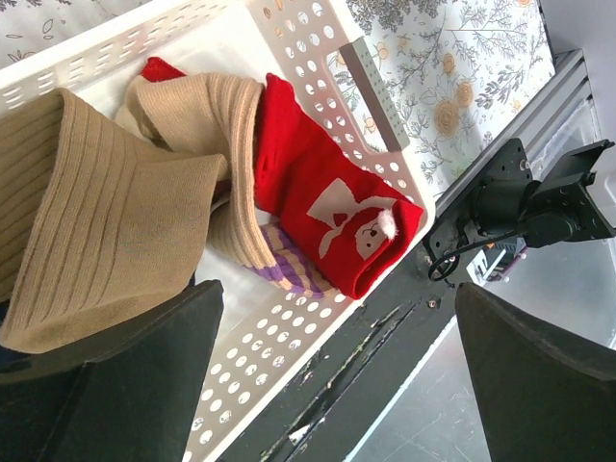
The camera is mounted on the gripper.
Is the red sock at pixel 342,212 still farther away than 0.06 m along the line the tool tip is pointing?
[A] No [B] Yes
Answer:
B
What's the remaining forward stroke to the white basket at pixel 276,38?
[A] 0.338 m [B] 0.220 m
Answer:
B
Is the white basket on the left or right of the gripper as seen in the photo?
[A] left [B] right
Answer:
A
